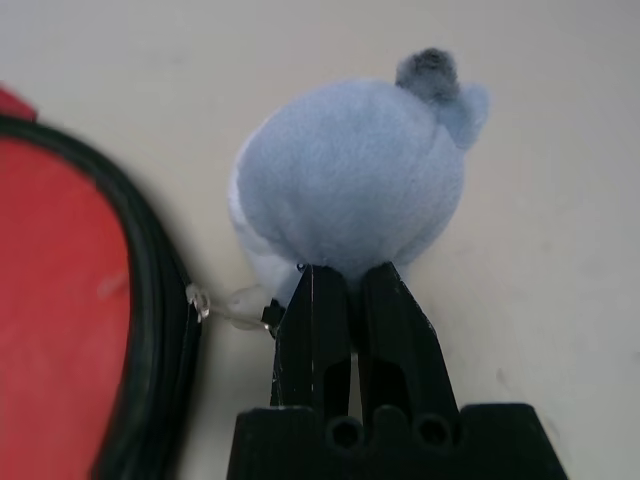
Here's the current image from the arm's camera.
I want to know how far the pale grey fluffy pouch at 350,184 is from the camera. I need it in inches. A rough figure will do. 4 in or so.
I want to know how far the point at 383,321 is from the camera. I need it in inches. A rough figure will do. 4 in or so.
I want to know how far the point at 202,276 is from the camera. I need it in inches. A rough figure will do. 5 in or so.
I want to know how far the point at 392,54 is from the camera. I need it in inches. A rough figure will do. 8 in or so.
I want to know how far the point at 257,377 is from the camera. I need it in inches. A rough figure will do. 5 in or so.
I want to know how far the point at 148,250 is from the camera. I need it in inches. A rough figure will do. 5 in or so.
